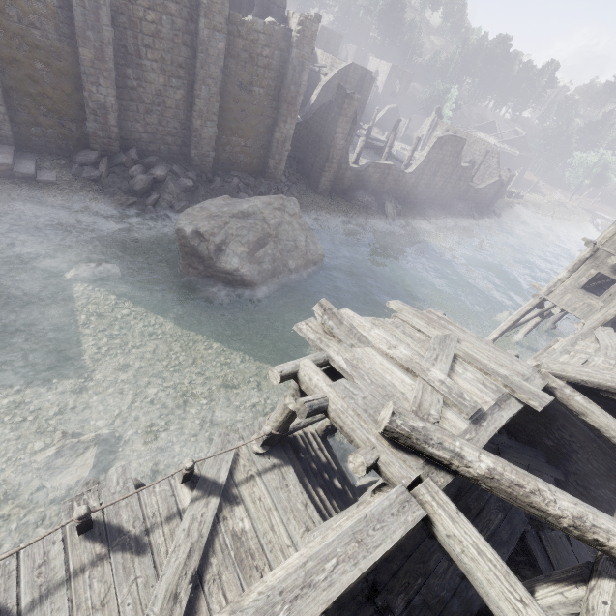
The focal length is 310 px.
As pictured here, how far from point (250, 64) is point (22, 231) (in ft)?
46.2

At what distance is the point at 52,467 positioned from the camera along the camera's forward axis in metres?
7.26

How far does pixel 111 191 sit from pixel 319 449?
1612 cm

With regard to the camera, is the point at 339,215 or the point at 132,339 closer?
the point at 132,339

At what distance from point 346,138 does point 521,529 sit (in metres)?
24.5

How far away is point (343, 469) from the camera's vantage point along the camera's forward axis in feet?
29.2

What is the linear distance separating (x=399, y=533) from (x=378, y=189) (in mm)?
29596

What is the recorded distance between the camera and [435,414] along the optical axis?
185 inches

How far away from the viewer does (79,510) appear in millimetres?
4458

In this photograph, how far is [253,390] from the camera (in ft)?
35.7

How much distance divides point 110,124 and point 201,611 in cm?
1968

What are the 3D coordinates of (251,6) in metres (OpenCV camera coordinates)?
(-3.91, -20.95, 21.55)

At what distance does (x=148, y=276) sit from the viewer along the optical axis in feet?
44.1

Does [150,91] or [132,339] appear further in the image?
[150,91]

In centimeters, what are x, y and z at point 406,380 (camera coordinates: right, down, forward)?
(171, 126, 536)

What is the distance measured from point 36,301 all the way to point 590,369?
15.7 m

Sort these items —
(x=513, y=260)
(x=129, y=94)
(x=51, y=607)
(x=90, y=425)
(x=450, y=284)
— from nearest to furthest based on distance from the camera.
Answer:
(x=51, y=607) < (x=90, y=425) < (x=129, y=94) < (x=450, y=284) < (x=513, y=260)

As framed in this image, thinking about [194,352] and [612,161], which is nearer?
[194,352]

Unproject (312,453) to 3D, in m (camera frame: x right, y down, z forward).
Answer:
(0.12, 3.76, 8.02)

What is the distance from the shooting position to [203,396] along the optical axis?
33.0 feet

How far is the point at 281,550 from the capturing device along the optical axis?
5.40 m

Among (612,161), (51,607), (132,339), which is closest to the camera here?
(51,607)

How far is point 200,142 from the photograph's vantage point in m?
18.3
